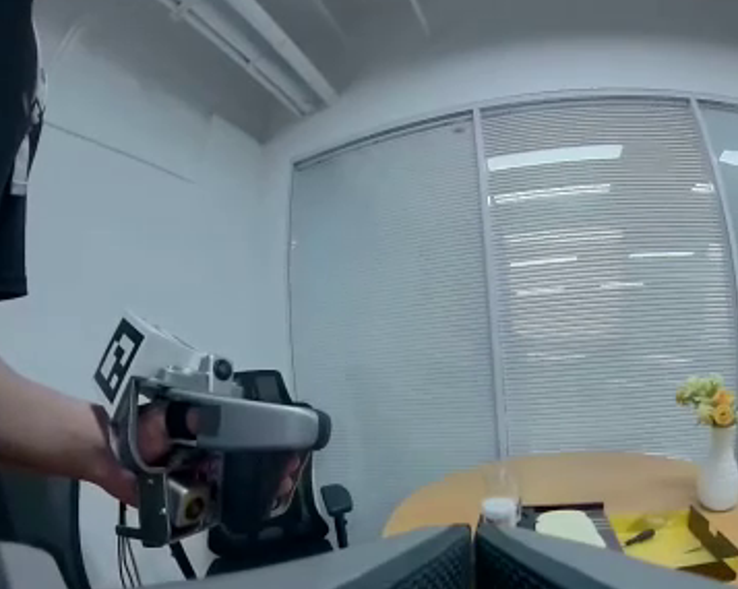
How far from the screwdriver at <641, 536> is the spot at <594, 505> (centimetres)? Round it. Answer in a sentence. Between the spot at <594, 505> and the screwdriver at <641, 536>, the distance is 12 centimetres.
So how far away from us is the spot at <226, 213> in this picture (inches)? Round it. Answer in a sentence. The spot at <226, 213> has a depth from the camera of 75 inches.
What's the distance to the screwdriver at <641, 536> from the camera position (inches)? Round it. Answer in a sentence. The screwdriver at <641, 536> has a depth from the camera of 12 inches.
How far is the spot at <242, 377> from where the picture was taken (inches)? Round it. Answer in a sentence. The camera sees the spot at <242, 377> at a depth of 52 inches.
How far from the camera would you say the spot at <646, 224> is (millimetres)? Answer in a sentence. Looking through the camera, the spot at <646, 224> is about 1017 millimetres away.
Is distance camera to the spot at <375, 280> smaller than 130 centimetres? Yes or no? No
